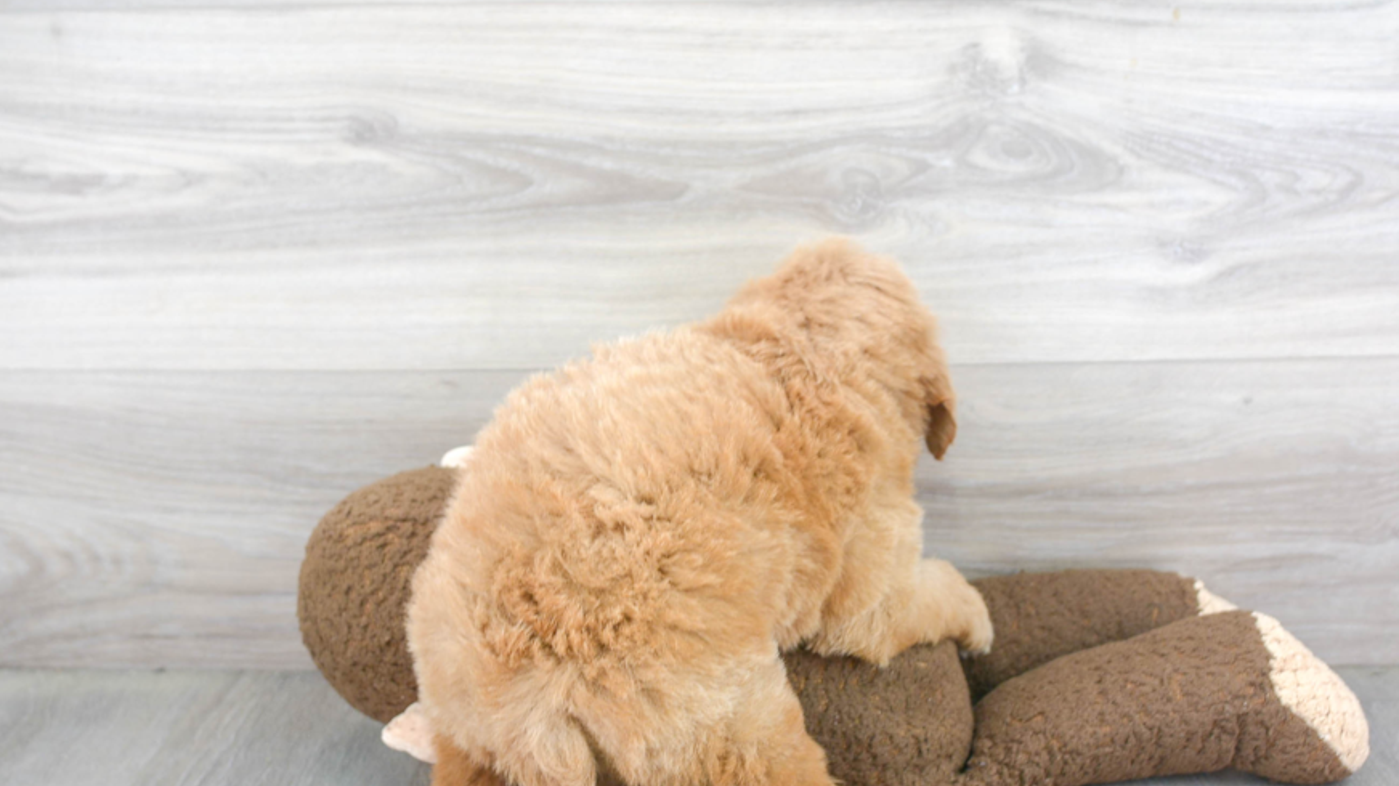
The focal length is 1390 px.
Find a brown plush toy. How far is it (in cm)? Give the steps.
Position in the image: (924, 704)
Opposite edges: (299, 608), (1366, 729)
Size in the image = √((1366 − 299)² + (729 − 608)²) = 1074 px
True size ≈ 59.4 cm
Distance from the camera = focal length × true size ÷ size in the image = 1390 × 59.4 ÷ 1074 = 76.9 cm
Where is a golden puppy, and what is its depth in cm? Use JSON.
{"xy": [684, 581], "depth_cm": 64.1}
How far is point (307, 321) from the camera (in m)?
0.881
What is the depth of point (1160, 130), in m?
0.834
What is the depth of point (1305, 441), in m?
0.878
